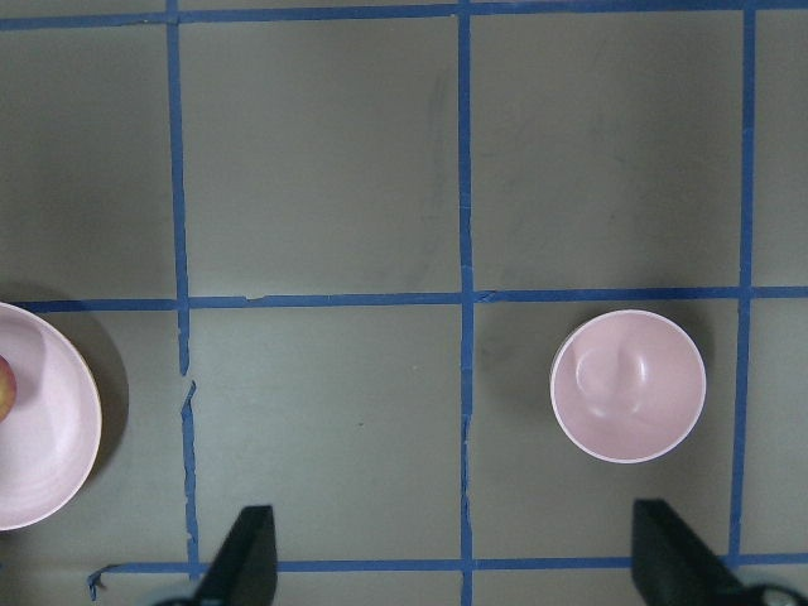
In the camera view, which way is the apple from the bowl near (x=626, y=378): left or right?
Left.

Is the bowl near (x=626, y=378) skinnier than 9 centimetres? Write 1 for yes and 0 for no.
0

